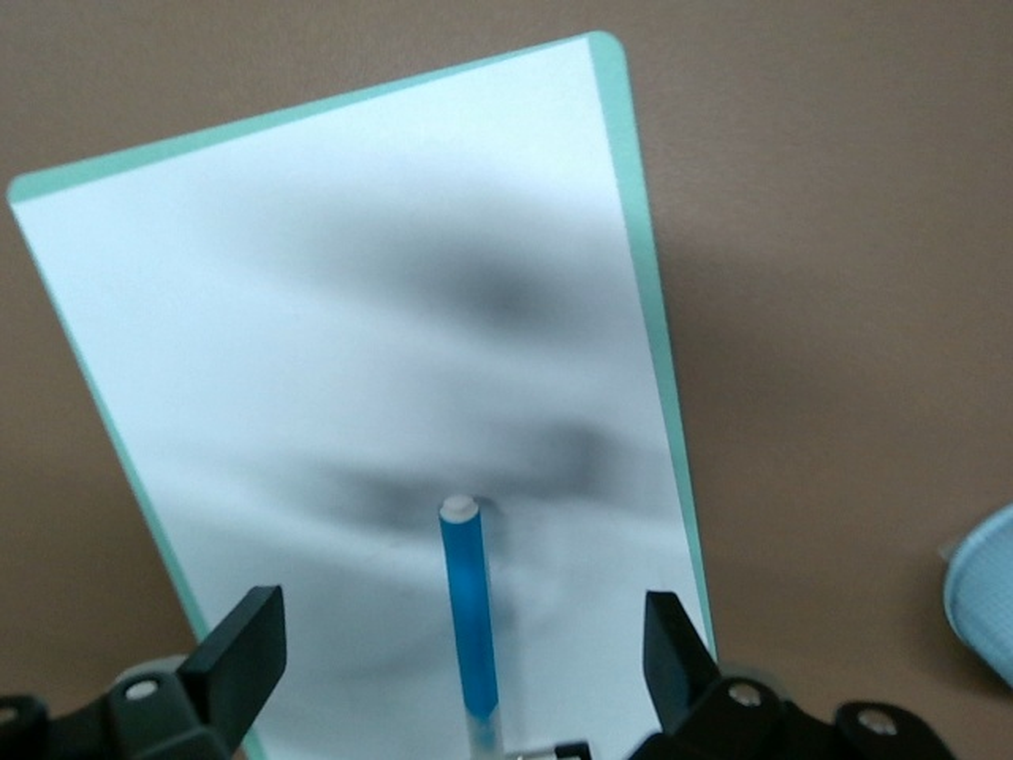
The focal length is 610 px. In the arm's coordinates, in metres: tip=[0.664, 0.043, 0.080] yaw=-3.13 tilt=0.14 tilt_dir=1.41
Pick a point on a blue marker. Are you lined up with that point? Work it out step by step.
Blue marker: at (459, 513)
Where the gripper would land: (485, 482)
Offset right in the picture ≈ -0.010 m
Offset up in the picture ≈ -0.010 m
Picture right, in the arm's axes = (cos(yaw), sin(yaw)) = (cos(-3.13), sin(-3.13)) = (-1.000, -0.012)
Picture up, in the arm's axes = (-sin(yaw), cos(yaw)) = (0.012, -1.000)
Move = offset right · picture right + offset up · picture up = -0.010 · (-1.000, -0.012) + (-0.010) · (0.012, -1.000) = (0.010, 0.010) m
New position = tip + move = (0.664, 0.043) + (0.010, 0.010) = (0.674, 0.053) m
Distance to move = √(0.010² + 0.010²) = 0.014 m
Lined up (within 0.02 m)? 0.014 < 0.02, so yes
